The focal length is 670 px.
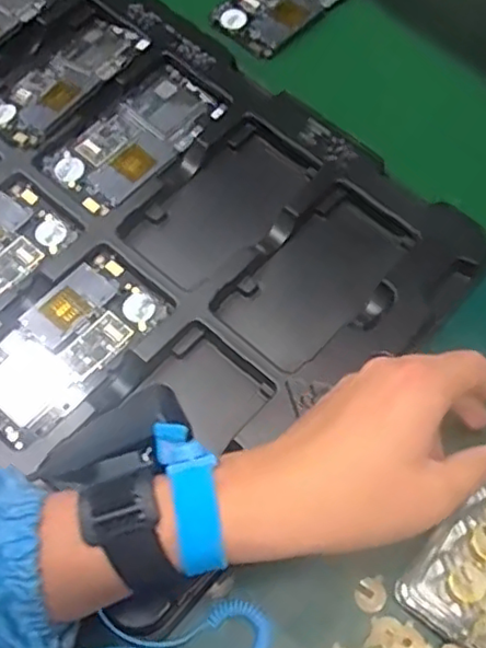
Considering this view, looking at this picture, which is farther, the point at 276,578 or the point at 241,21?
the point at 241,21

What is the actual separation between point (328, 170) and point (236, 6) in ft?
0.665

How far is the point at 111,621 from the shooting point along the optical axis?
1.148 feet

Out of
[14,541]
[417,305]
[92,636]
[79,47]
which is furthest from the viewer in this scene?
[79,47]

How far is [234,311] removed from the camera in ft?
1.433

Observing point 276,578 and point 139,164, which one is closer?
point 276,578

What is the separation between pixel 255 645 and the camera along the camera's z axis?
13.77 inches

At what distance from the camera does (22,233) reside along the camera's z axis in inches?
18.30

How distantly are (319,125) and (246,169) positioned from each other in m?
0.057

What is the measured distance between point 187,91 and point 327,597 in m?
0.366

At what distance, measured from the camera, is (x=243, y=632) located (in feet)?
1.171

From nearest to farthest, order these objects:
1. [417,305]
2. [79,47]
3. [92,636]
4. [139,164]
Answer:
[92,636] → [417,305] → [139,164] → [79,47]

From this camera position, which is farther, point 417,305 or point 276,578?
point 417,305

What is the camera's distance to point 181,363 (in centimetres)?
42.3

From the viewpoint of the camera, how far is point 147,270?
0.448m

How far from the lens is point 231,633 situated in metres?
0.358

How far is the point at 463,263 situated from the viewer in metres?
0.433

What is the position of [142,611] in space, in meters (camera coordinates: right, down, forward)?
(-0.054, 0.155, 0.355)

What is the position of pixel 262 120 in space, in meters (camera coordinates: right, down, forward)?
(0.014, -0.141, 0.487)

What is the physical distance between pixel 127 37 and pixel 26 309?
23.1 cm

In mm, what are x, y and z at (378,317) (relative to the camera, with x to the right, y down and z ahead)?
(87, -4, 432)

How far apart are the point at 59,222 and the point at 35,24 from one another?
179 mm

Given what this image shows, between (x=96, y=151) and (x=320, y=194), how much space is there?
165 millimetres
